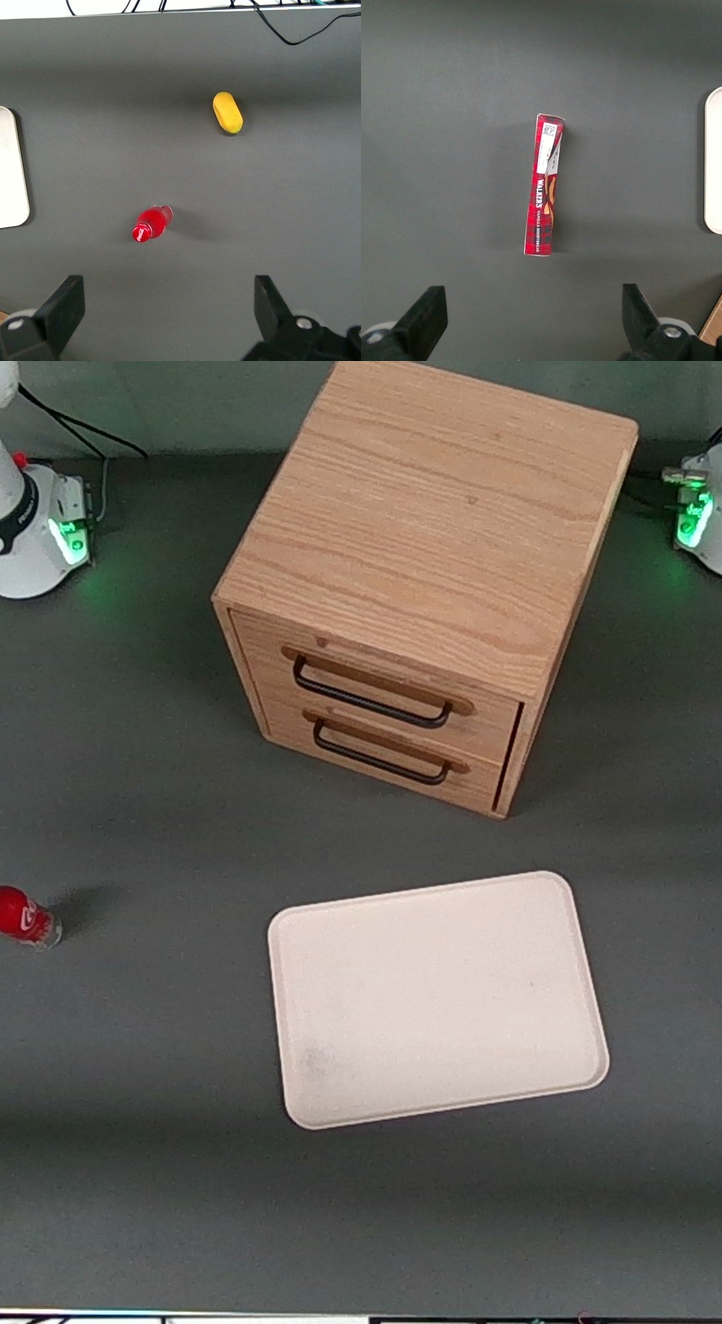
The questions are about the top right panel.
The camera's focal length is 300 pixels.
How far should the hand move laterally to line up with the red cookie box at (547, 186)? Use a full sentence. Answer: To line the gripper up with the red cookie box at (547, 186), it needs to move 0.3 centimeters right.
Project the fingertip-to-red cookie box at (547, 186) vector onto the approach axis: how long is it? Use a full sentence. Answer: Counting only the direction the gripper points, the red cookie box at (547, 186) is ahead of the jaw tips by 29.0 centimeters.
